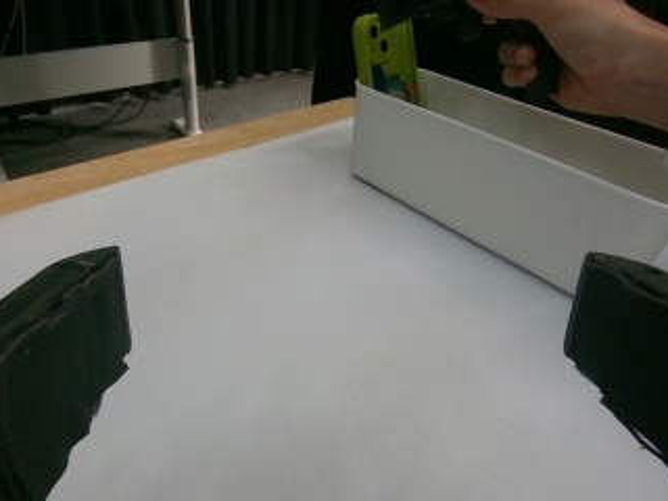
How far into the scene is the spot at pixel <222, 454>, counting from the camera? 22.6 centimetres
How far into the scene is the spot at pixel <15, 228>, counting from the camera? 34.5 centimetres
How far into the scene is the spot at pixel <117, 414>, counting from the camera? 23.4 centimetres
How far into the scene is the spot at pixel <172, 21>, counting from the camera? 205.6 centimetres
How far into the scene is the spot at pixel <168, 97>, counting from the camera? 219.9 centimetres
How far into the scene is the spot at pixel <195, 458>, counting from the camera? 22.2 centimetres
